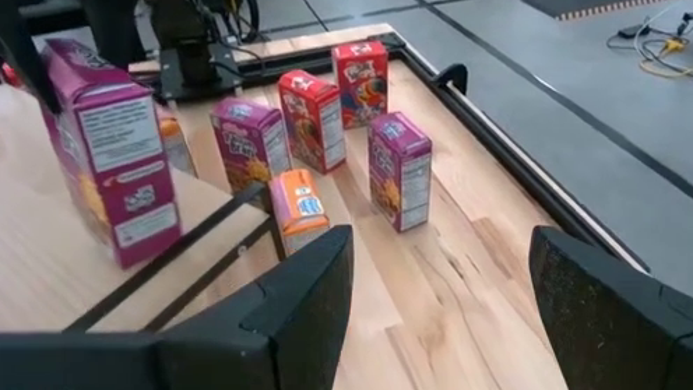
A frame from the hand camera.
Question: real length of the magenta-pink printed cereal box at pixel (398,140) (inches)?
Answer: Approx. 5.5 inches

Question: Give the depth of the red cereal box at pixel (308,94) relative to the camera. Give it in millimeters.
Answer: Approx. 556 millimeters

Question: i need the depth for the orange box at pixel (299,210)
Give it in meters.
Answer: Approx. 0.395 meters

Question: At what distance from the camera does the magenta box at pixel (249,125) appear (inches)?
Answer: Approx. 19.9 inches

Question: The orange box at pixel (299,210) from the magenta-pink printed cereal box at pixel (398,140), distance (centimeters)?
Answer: Approx. 13.7 centimeters

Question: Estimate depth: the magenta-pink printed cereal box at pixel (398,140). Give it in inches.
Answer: Approx. 18.9 inches

